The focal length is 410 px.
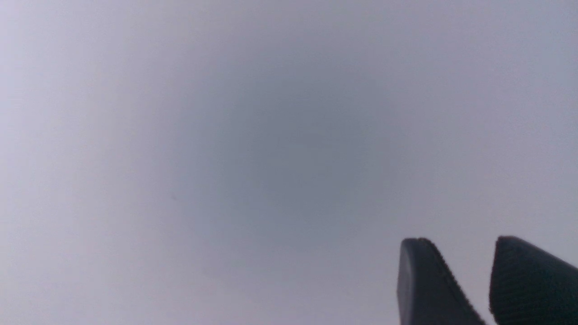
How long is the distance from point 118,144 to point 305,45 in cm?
24.9

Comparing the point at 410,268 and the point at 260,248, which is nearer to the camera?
the point at 410,268

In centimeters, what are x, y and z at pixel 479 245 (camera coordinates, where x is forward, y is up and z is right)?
(48.9, -9.0, 21.6)

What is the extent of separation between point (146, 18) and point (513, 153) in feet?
1.43

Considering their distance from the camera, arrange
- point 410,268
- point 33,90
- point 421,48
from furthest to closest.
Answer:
point 33,90
point 421,48
point 410,268

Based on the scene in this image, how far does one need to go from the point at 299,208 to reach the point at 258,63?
0.18 m

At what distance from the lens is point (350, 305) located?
1.724 ft

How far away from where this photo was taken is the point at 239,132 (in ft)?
1.58

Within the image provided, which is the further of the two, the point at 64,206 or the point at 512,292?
the point at 64,206

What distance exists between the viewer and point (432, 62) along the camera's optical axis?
0.45m

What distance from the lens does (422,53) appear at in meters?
0.44

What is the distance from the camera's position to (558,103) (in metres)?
0.44

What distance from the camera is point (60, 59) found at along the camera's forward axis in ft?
1.54

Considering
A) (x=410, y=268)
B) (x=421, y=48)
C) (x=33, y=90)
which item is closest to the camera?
(x=410, y=268)

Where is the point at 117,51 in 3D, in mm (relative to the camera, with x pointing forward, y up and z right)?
(467, 134, -205)

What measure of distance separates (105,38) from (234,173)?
0.21m

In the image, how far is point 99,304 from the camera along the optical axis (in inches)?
21.08

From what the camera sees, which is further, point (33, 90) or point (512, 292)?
point (33, 90)

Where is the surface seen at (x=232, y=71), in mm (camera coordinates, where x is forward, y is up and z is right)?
(468, 112, -74)

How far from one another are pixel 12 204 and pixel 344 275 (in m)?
0.42

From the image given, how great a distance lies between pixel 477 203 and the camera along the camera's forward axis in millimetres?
478

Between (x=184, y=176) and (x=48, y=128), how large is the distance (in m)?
0.17

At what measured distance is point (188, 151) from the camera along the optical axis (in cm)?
49.0
